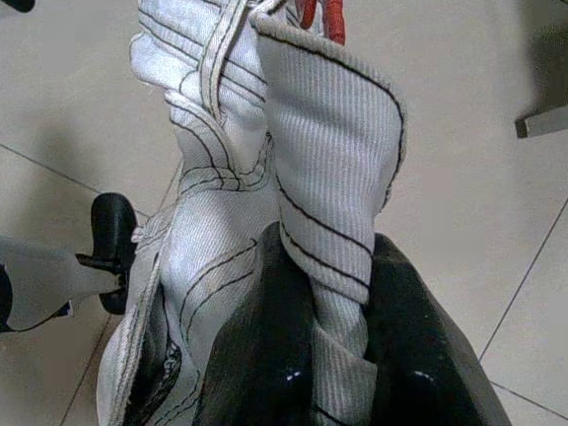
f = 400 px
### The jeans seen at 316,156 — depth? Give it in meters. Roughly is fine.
0.06

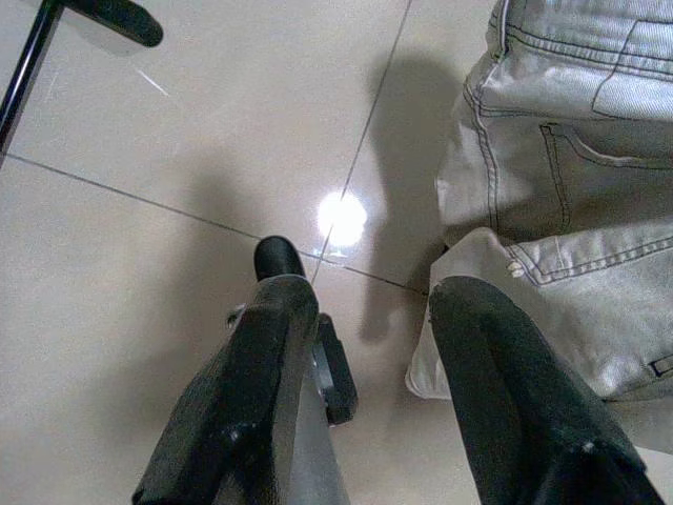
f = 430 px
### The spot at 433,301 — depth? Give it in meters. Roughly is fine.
0.11

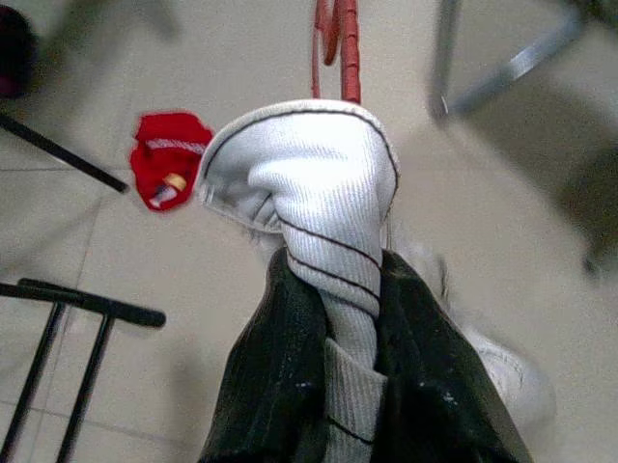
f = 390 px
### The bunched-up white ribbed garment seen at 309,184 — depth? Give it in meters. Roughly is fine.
0.07

